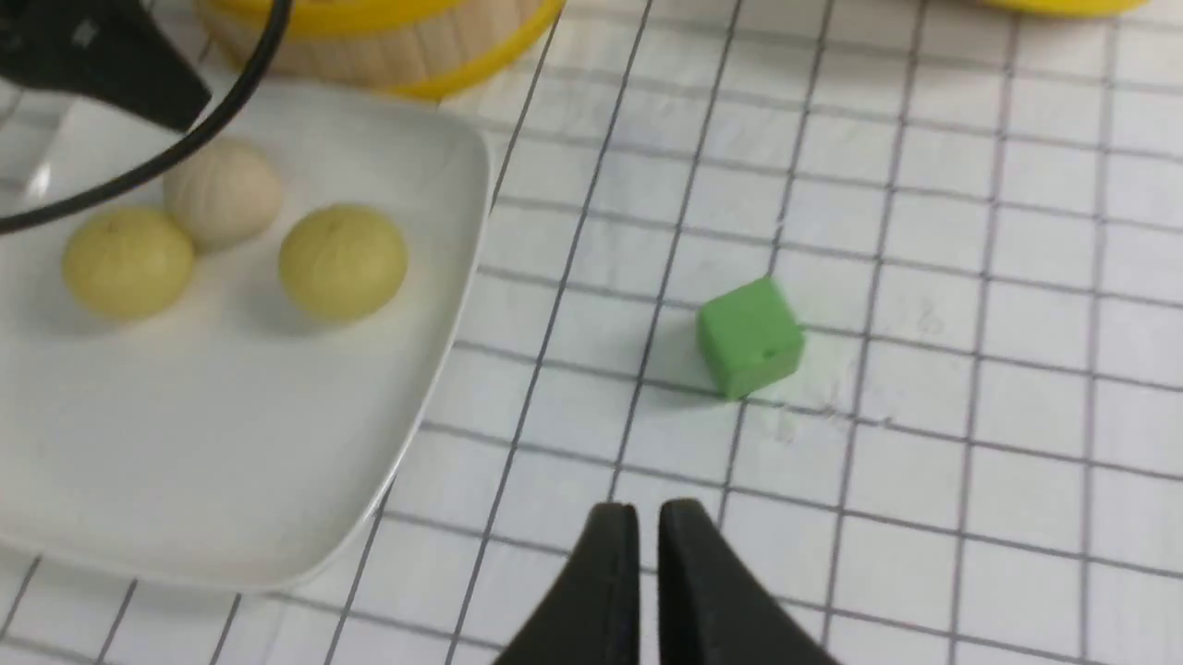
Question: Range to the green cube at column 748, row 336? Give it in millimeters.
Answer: 334 mm

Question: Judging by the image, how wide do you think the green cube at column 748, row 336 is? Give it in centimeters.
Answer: 4.2 cm

